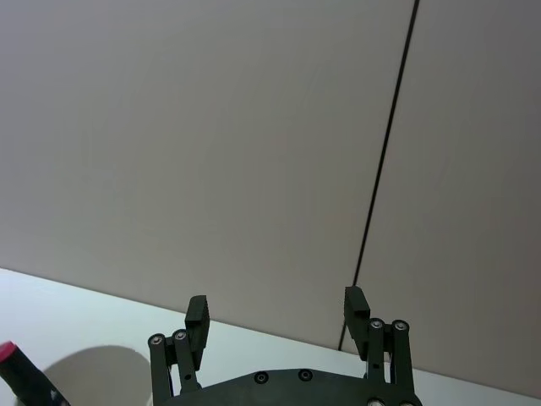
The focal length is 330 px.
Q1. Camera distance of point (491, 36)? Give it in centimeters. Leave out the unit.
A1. 29.0

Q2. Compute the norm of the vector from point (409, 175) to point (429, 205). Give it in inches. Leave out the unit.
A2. 1.6

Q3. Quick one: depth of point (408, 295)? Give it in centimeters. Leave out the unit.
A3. 39.4

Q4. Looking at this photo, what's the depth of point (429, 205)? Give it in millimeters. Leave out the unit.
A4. 353

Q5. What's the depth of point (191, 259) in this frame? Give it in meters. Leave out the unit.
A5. 0.453

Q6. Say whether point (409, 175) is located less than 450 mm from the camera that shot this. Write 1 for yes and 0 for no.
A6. 1

